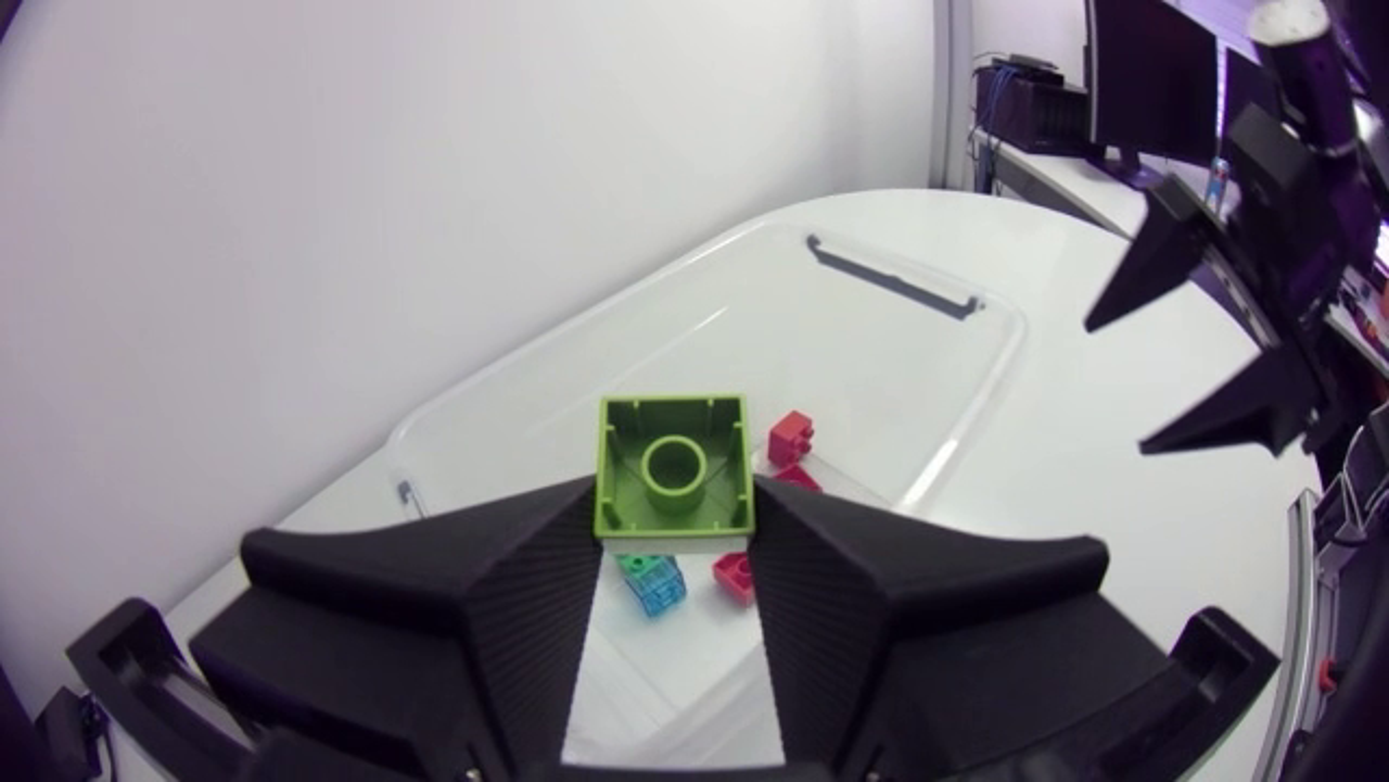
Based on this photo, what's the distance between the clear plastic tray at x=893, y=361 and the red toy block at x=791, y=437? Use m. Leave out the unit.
0.096
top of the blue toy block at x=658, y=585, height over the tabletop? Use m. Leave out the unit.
0.030
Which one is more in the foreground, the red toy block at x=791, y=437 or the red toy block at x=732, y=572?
red toy block at x=732, y=572
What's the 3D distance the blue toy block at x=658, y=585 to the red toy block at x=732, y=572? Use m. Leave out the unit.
0.048
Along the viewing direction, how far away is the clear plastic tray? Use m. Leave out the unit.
0.298
